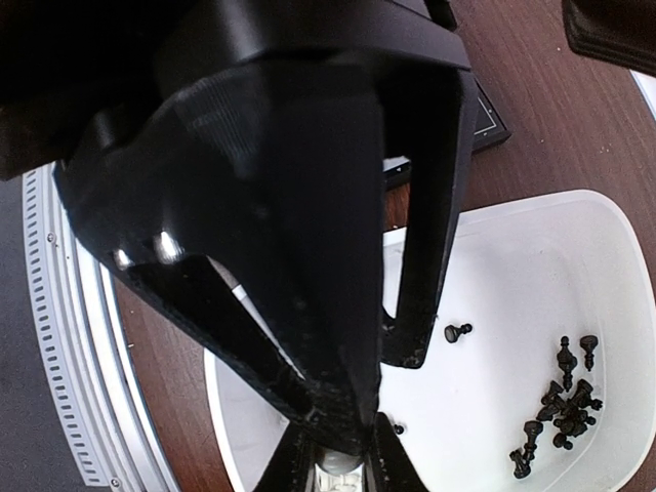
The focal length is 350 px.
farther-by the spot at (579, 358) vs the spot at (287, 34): 24 centimeters
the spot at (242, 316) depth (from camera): 7 centimeters
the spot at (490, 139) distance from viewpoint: 29 centimeters
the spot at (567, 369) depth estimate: 26 centimeters
